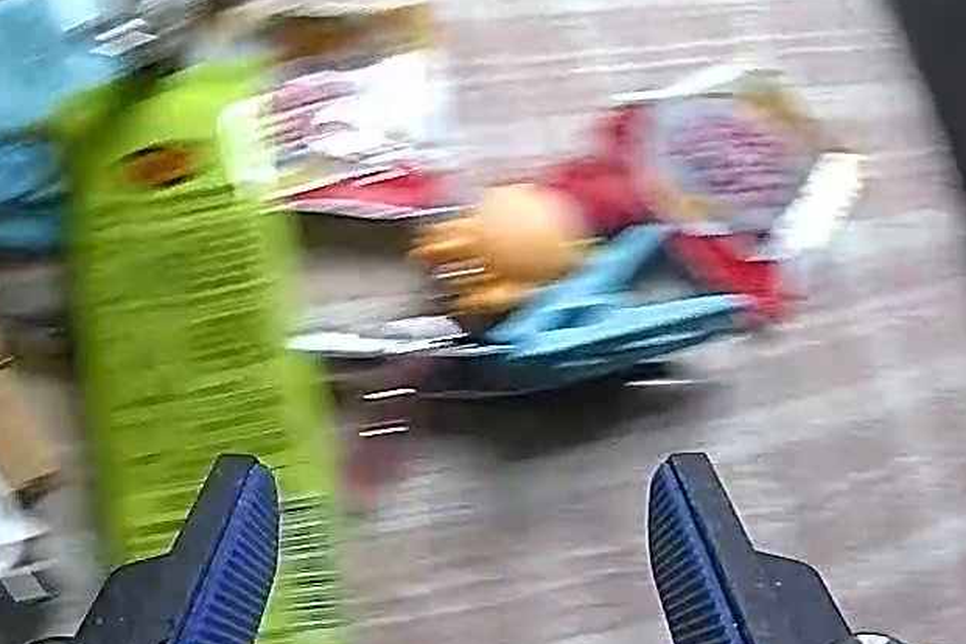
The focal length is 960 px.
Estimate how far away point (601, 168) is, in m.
0.201
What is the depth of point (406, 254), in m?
0.202
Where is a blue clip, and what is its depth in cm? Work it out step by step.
Location: (582, 333)
Opposite edges: (587, 264), (630, 371)
Span in pixels = √((630 - 587)² + (371 - 264)²) = 115 px
Actual span ≈ 2.3 cm
Depth = focal length × actual span / span in pixels = 960 × 2.3 / 115 = 19.2 cm
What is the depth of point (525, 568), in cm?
18.0
